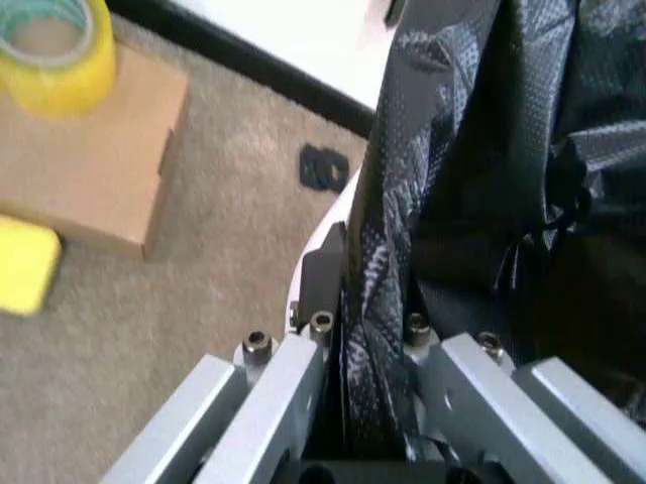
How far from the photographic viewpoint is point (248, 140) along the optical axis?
50.3cm

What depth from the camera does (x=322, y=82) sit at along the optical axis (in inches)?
20.71

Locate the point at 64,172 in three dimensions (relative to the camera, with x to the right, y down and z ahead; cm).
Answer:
(-27.2, -5.6, 34.1)

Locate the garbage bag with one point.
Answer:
(404,231)

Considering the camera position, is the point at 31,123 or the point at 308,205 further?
the point at 308,205

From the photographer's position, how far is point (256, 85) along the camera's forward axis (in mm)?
532

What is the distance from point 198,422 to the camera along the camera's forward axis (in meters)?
0.068

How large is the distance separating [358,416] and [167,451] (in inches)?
1.80

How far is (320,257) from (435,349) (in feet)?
0.160

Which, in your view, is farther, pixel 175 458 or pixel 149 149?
pixel 149 149

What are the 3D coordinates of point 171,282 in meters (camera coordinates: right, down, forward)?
(-0.189, 0.037, 0.408)

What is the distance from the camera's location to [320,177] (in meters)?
0.542

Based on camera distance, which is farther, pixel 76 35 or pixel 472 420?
pixel 76 35

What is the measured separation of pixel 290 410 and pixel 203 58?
52.8 centimetres

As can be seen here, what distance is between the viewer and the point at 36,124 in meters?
0.341

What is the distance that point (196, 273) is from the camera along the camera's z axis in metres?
0.423

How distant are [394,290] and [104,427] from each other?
0.384 m

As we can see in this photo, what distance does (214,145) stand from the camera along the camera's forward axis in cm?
47.8
